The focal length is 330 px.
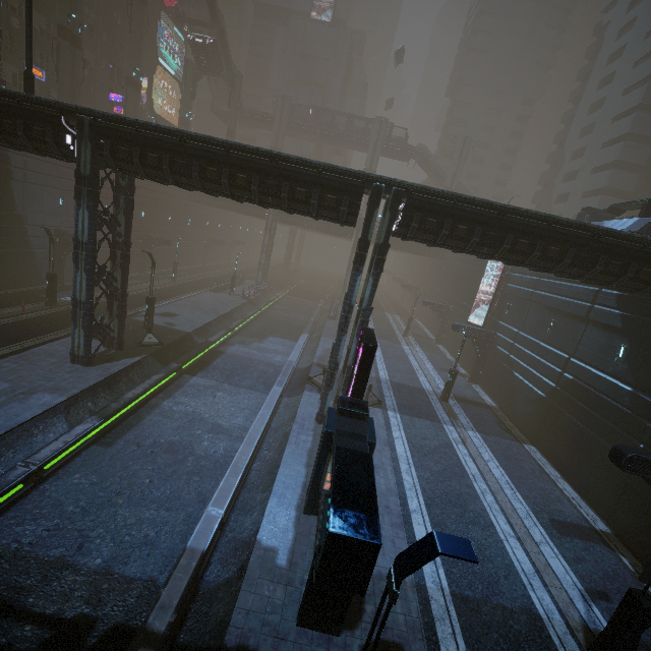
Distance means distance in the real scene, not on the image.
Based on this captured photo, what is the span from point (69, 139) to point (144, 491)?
15399mm

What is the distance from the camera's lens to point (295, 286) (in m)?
64.8

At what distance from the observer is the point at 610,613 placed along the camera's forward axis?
10.4 m

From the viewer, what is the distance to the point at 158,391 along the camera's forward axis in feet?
60.6

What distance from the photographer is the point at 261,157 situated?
1466 cm

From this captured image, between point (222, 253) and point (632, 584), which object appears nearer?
point (632, 584)

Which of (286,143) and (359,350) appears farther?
(286,143)

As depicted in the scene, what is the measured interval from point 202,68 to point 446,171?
135 ft

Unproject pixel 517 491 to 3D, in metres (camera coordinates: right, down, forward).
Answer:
(9.08, 7.87, 15.41)

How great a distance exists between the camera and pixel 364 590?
6789 millimetres

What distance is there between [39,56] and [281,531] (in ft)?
172

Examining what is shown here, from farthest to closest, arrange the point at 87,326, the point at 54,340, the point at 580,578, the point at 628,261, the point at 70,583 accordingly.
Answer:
1. the point at 54,340
2. the point at 87,326
3. the point at 628,261
4. the point at 580,578
5. the point at 70,583

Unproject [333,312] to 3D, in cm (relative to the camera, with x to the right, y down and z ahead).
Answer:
(99, -164, 4209)

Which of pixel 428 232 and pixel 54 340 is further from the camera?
pixel 54 340

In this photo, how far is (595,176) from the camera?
1619 inches

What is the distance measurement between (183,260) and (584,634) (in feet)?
184

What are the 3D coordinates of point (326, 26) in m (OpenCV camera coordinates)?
(0.10, -57.93, 63.16)

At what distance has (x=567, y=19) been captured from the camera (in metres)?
60.4

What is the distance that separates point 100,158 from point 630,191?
5326 cm

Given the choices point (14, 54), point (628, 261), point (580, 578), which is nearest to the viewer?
point (580, 578)

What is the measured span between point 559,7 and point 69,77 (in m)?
81.7

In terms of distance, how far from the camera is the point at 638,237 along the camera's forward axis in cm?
1267

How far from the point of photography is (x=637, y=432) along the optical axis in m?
14.0
